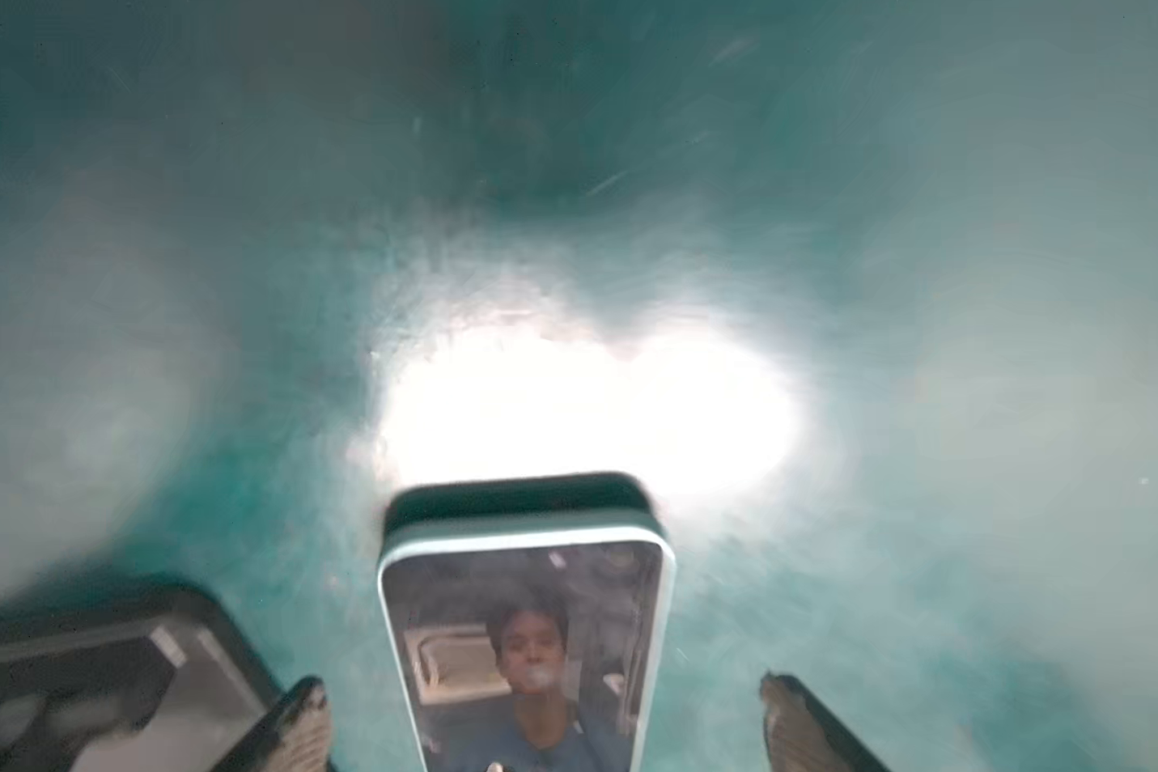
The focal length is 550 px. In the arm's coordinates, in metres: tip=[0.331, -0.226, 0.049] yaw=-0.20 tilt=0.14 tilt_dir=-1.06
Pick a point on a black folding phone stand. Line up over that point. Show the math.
Black folding phone stand: at (112, 687)
Where the gripper would land: (524, 533)
Offset right in the picture ≈ -0.094 m
Offset up in the picture ≈ -0.024 m
Picture right, in the arm's axes = (cos(yaw), sin(yaw)) = (cos(-0.20), sin(-0.20)) = (0.980, -0.199)
Picture up, in the arm's axes = (-sin(yaw), cos(yaw)) = (0.199, 0.980)
Move = offset right * picture right + offset up * picture up = -0.094 * (0.980, -0.199) + (-0.024) * (0.199, 0.980) = (-0.097, -0.005) m
Goal = tip + move = (0.331, -0.226) + (-0.097, -0.005) = (0.234, -0.231) m
Distance to move = sqrt((-0.097)^2 + (-0.005)^2) = 0.097 m
Lined up already (within 0.02 m)? 0.097 >= 0.02, so no
